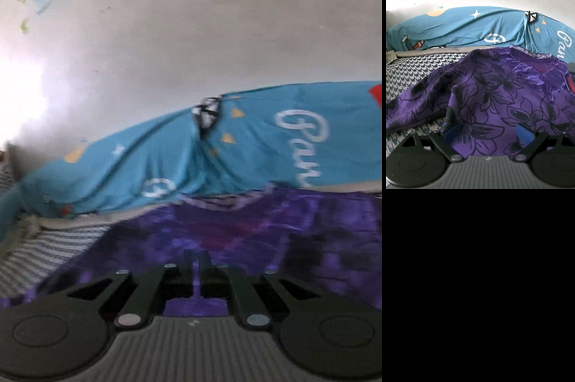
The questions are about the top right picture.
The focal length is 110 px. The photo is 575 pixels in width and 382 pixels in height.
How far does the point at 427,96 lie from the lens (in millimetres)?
185

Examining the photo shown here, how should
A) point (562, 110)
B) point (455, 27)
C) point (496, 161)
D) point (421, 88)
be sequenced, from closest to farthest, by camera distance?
point (496, 161) < point (562, 110) < point (421, 88) < point (455, 27)

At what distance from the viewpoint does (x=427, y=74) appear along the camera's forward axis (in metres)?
0.28

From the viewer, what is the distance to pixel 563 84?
0.24 meters

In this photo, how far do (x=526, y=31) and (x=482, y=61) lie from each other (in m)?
0.20

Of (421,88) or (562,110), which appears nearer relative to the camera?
(562,110)

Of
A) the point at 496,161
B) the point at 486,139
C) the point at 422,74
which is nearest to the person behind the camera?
the point at 496,161

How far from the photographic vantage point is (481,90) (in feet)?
0.71

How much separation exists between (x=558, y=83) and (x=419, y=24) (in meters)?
0.54

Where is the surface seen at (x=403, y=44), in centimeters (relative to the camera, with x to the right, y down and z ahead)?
(-36.3, -24.0, 38.0)

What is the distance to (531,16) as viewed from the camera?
28.2 cm

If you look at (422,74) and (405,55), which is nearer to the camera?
(422,74)

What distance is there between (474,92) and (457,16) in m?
0.31

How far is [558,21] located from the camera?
0.28 metres

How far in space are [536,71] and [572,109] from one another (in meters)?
0.14

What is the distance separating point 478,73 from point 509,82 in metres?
0.07

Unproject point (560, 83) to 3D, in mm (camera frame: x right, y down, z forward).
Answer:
(214, -34, 239)

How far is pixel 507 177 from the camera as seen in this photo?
41mm

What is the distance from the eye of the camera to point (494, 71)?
0.26 metres

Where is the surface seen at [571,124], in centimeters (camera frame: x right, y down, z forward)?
(18.9, 6.0, 16.6)

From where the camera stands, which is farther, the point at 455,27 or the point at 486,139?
the point at 455,27

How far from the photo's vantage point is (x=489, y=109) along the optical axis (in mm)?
194

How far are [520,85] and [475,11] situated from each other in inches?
12.09
